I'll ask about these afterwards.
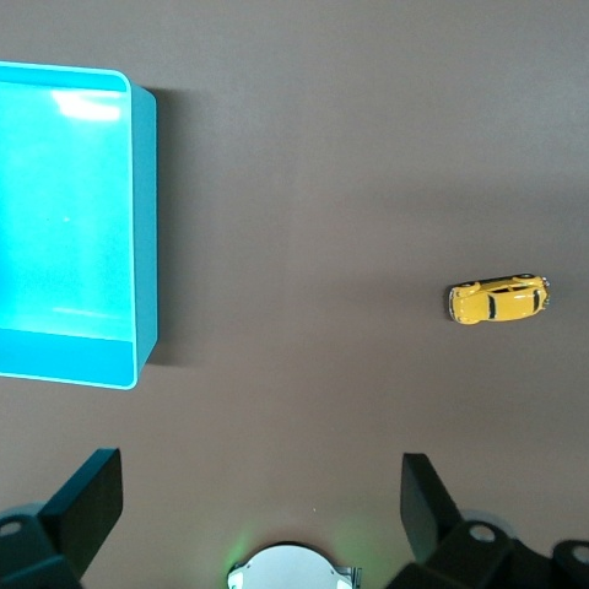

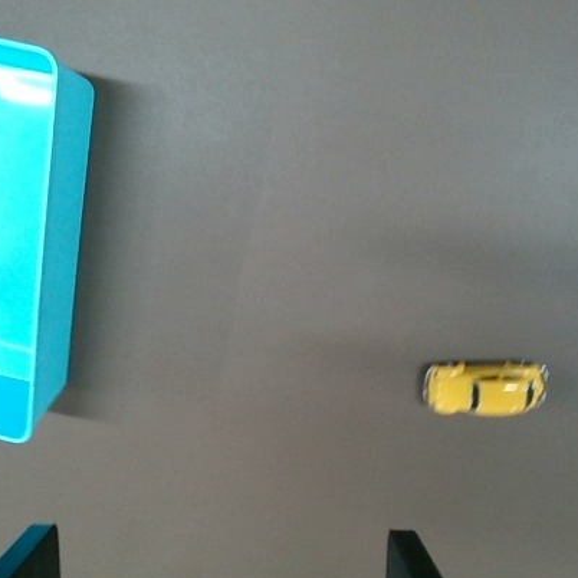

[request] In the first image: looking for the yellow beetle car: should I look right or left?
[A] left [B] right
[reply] B
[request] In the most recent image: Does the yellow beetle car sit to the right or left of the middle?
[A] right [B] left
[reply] A
